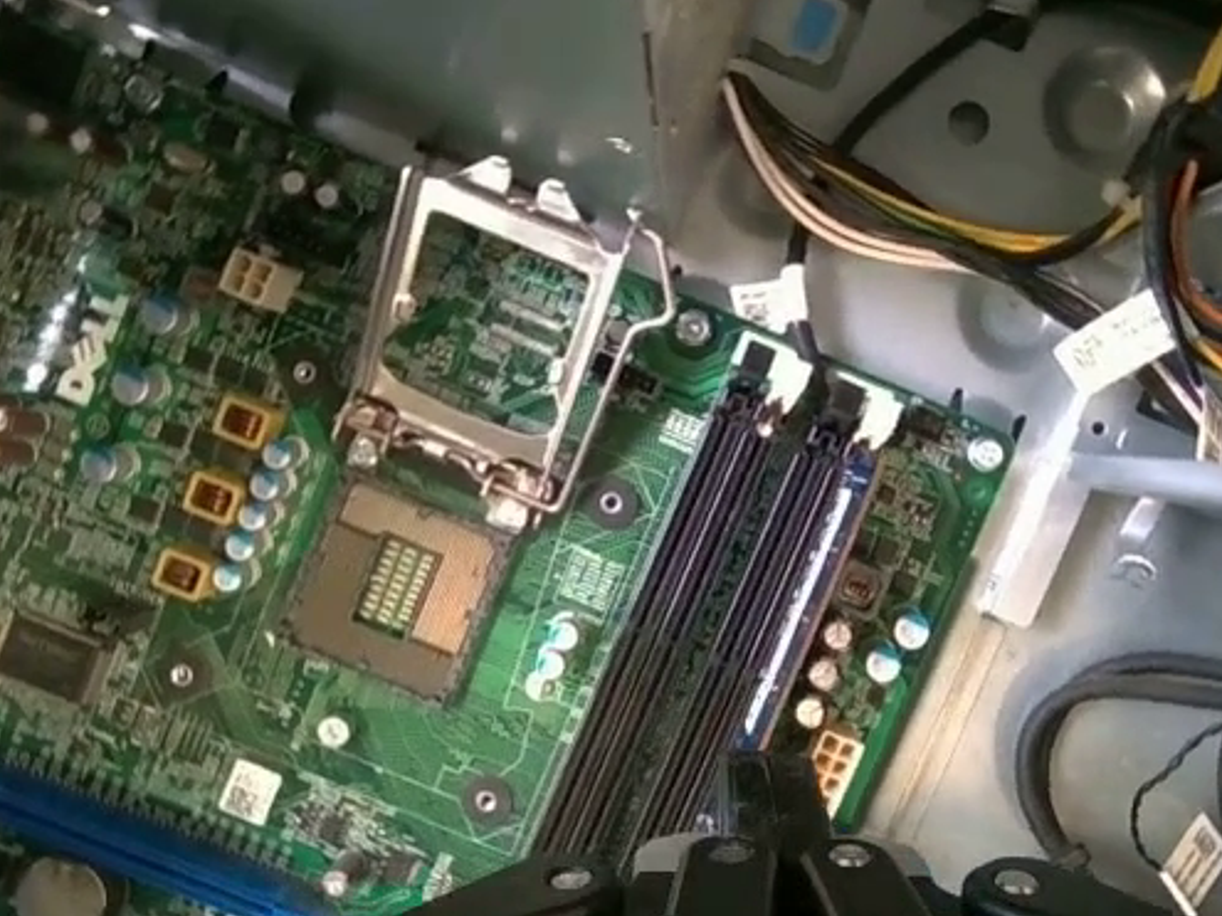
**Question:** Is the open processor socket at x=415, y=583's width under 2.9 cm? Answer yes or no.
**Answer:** no

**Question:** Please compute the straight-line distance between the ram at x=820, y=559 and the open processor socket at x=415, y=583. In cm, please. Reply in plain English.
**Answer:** In the real scene, the ram at x=820, y=559 and the open processor socket at x=415, y=583 are separated by 9.2 cm, point to point.

